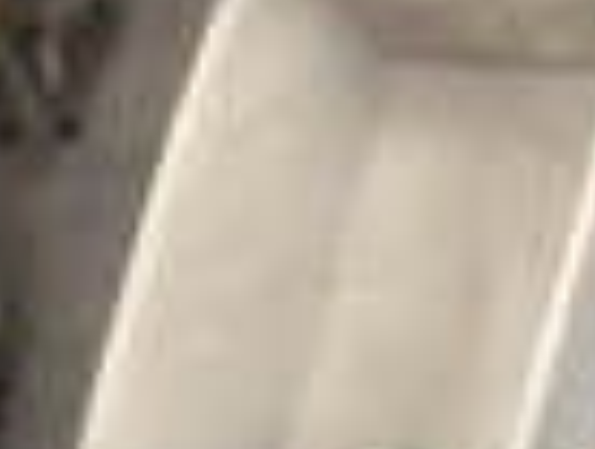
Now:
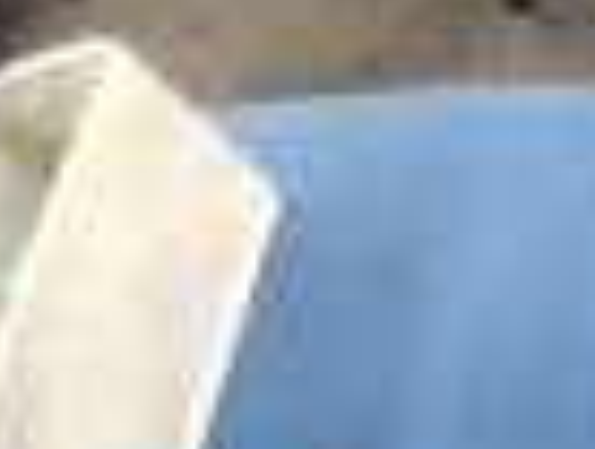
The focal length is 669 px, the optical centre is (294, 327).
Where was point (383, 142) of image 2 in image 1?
out of view
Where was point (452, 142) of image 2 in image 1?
out of view
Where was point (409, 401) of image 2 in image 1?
out of view
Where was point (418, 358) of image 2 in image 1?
out of view
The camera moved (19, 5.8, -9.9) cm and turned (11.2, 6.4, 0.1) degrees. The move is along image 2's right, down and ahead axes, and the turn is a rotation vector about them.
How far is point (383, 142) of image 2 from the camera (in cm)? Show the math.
Match in image 1: out of view, so can't triangulate
Depth ≈ 45.8 cm
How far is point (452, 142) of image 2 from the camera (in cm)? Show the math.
Match in image 1: out of view, so can't triangulate
Depth ≈ 43.0 cm
